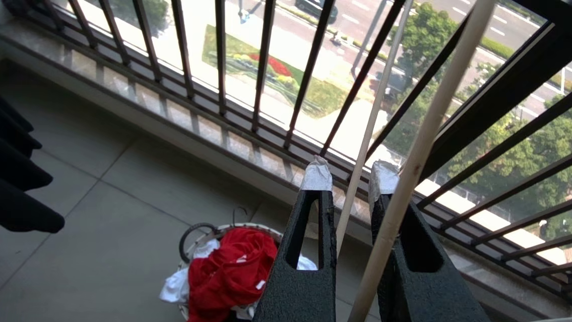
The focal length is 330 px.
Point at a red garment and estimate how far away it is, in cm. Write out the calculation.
Location: (224, 279)
Edge pixels: (189, 310), (273, 240)
Span in pixels = sqrt((273 - 189)^2 + (310 - 240)^2) = 109 px
Actual span: about 28.9 cm
Depth = focal length * actual span / span in pixels = 330 * 28.9 / 109 = 87.5 cm
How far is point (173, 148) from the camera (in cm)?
139.3
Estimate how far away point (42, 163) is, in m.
1.247
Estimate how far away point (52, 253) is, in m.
1.145
